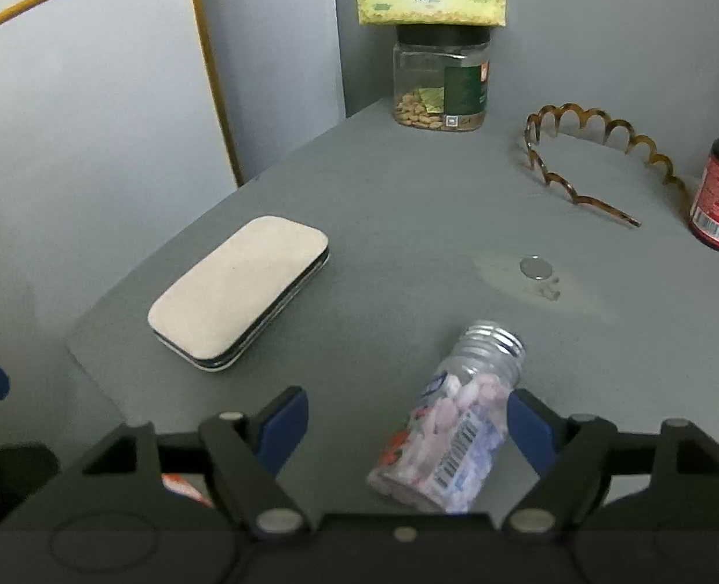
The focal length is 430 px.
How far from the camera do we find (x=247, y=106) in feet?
1.850

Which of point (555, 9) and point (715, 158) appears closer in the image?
point (715, 158)

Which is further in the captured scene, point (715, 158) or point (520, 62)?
point (520, 62)

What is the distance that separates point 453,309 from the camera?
227mm

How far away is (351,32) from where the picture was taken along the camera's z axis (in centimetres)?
45.5

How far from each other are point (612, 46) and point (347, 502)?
1.440 feet

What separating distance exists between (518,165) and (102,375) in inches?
13.44

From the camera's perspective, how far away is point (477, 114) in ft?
1.233

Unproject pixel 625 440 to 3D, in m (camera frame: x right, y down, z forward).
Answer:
(0.052, 0.030, 0.069)

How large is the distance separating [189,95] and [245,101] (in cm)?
19.5

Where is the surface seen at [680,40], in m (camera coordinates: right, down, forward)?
(0.297, -0.243, 0.265)

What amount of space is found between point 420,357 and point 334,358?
4.3 cm

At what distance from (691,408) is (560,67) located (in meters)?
0.353

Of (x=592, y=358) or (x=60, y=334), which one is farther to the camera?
(x=60, y=334)

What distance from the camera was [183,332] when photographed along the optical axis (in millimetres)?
209

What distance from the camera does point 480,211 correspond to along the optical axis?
0.937ft

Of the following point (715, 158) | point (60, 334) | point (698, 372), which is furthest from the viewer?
point (60, 334)

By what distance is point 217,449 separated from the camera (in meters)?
0.074

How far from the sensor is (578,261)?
241mm

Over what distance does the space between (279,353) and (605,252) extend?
0.210m

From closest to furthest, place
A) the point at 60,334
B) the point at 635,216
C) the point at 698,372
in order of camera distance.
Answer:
the point at 698,372 → the point at 635,216 → the point at 60,334

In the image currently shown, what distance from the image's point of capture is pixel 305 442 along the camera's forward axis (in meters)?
0.181

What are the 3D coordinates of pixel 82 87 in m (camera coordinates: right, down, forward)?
(-0.249, -0.174, 0.283)
